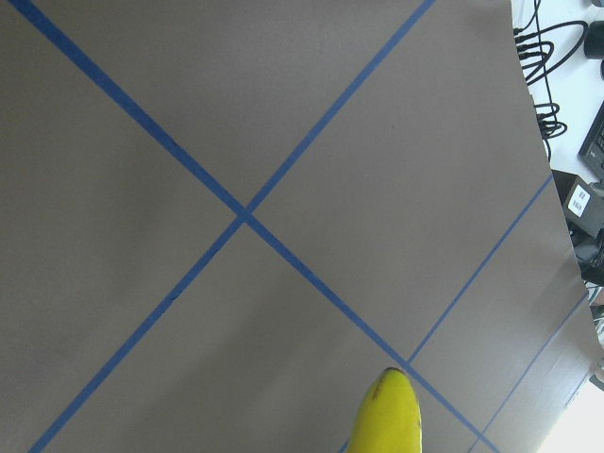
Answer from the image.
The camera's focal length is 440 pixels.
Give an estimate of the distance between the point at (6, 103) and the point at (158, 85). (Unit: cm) 10.2 cm
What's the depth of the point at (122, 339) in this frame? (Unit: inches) 15.3 in
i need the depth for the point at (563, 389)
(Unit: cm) 110.3 cm
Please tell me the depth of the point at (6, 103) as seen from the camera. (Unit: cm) 28.9 cm
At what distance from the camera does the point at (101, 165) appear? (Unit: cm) 33.4 cm
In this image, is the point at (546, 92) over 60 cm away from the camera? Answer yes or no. yes
